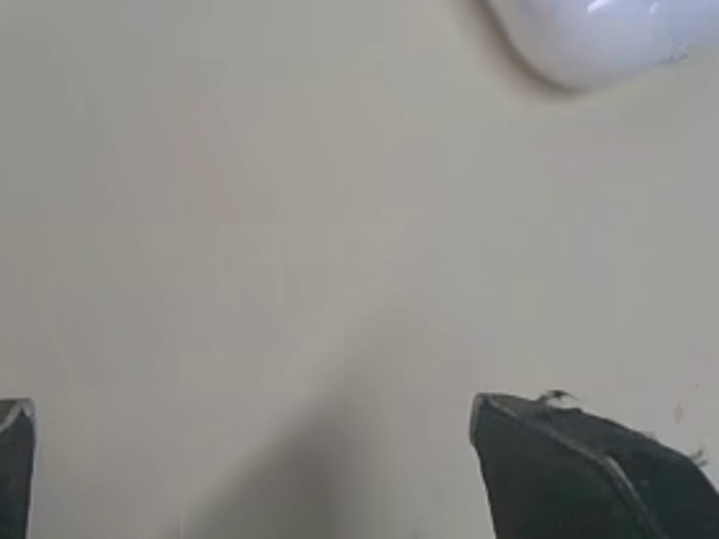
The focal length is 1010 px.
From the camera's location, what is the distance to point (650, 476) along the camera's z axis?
0.08 metres

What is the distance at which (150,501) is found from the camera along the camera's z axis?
3.95 inches

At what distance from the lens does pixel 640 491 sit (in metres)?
0.07

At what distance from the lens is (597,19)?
0.15 m

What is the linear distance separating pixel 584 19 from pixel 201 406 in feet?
0.27

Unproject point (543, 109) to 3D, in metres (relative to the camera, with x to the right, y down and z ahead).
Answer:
(0.027, -0.024, 0.164)

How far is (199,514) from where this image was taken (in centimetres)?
10.3

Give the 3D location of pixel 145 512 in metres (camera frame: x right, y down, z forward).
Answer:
(-0.022, 0.025, 0.100)

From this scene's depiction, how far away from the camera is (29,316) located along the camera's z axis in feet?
0.33

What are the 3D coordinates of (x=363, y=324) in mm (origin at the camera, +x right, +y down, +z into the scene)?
(0, 7, 124)

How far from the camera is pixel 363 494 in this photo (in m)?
0.12

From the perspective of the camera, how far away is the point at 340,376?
119mm

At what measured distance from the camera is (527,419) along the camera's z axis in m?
0.09
